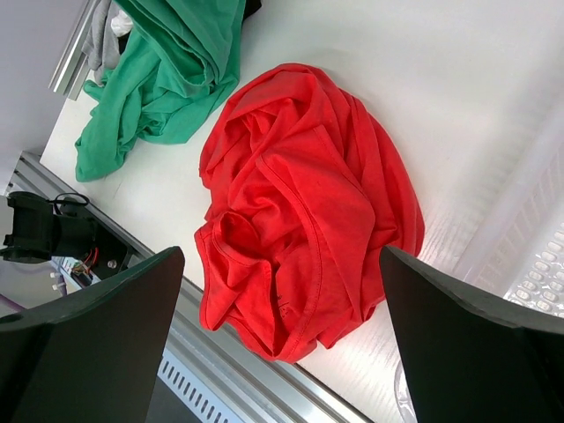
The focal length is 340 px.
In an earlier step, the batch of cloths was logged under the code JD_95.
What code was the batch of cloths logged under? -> JD_95
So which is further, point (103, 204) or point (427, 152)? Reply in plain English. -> point (103, 204)
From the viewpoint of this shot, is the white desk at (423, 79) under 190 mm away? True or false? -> False
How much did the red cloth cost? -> Can't tell from the photo.
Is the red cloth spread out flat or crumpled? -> The red cloth is crumpled, with many wrinkles and folds.
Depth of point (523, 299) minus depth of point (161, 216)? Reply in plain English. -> Just about -207 mm.
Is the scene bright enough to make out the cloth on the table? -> Yes, the scene is brightly lit and the cloth is easy to see.
